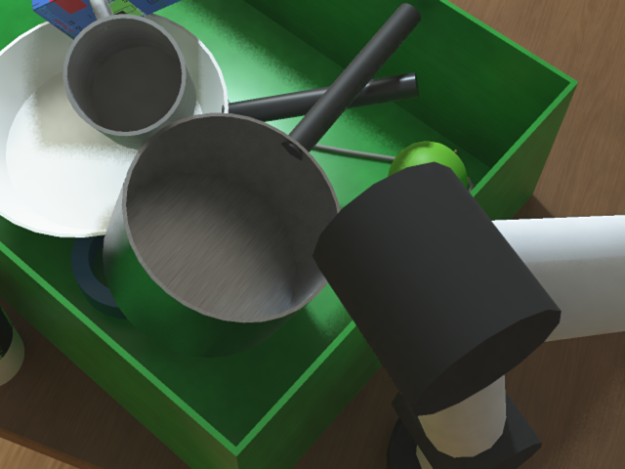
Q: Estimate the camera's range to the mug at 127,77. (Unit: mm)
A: 811
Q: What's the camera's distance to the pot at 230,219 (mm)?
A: 822
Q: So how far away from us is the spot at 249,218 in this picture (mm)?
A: 828
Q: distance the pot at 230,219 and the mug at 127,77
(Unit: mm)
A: 146
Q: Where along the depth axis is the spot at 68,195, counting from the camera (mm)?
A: 877
